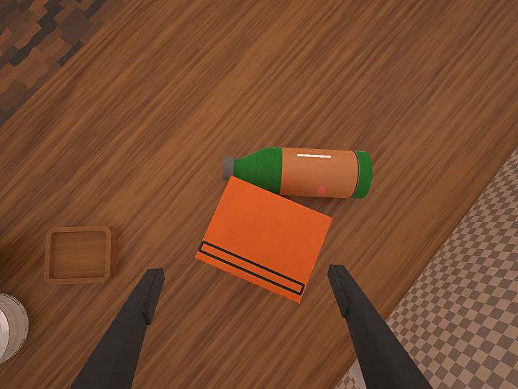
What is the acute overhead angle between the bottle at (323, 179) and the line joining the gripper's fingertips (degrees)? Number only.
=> 3
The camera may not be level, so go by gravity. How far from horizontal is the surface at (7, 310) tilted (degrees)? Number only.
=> 90
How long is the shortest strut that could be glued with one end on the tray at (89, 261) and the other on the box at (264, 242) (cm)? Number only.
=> 13.9
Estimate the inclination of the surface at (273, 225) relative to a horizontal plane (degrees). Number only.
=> 0
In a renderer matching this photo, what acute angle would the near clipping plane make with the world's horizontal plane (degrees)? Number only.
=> 6
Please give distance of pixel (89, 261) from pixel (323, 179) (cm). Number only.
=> 31.3
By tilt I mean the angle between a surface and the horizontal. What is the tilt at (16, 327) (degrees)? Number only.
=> 90
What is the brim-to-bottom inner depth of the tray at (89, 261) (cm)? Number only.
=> 0.8
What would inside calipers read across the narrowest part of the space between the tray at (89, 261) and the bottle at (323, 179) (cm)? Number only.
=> 15.9
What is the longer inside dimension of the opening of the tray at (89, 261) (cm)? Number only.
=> 7.0
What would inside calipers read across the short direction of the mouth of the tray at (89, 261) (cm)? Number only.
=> 5.8
